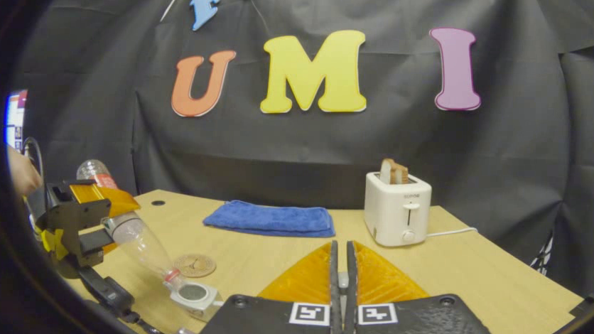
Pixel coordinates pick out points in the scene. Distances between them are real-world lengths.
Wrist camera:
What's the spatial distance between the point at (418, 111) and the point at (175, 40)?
approx. 122.1 cm
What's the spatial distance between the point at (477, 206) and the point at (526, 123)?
approx. 32.7 cm
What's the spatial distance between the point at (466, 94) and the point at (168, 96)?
approx. 117.9 cm
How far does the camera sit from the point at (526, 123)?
approx. 39.5 cm
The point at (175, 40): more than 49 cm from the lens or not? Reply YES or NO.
YES
